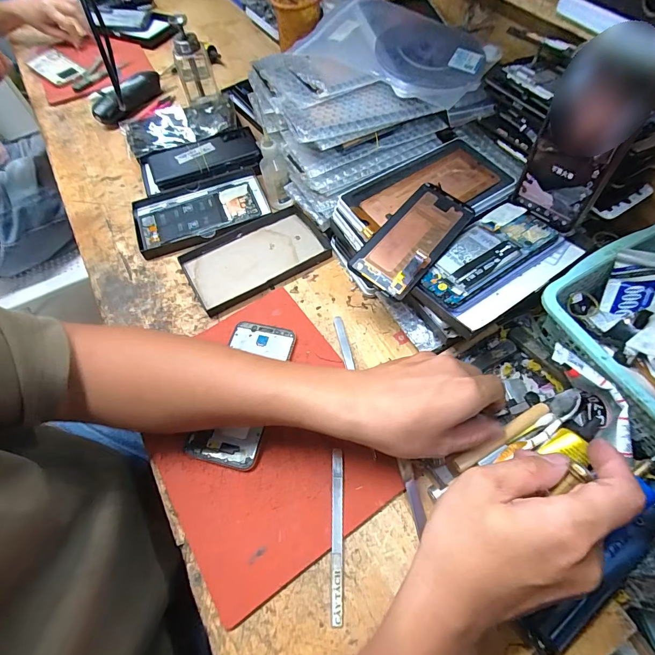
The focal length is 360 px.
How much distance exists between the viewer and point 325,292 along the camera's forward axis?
440mm

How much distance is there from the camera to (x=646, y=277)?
0.34 metres

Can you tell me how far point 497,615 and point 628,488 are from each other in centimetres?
10.0

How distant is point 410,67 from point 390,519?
1.493ft

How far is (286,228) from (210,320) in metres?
0.16

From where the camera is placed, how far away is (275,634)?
0.924 ft

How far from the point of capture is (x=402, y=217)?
384mm

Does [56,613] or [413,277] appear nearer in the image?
[56,613]

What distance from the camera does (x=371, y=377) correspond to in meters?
0.29

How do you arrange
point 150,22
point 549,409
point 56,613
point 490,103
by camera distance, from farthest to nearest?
point 150,22
point 490,103
point 549,409
point 56,613

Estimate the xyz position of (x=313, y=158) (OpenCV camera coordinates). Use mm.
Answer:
(-16, -197, 425)

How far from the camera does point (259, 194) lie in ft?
1.76

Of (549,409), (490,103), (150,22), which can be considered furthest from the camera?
(150,22)

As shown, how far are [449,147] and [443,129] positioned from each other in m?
0.02

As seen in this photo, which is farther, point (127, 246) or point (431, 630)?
point (127, 246)

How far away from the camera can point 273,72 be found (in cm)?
42.3

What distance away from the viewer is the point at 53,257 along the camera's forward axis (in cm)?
83.2

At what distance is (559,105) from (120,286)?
502mm

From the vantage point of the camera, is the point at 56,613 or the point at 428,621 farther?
the point at 56,613

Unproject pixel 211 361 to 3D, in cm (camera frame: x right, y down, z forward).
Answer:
(-9.2, 2.7, 29.0)

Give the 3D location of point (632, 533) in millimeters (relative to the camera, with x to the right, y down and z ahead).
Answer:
(230, 156, 276)

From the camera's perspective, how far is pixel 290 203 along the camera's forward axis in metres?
0.50

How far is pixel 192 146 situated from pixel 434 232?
15.48 inches
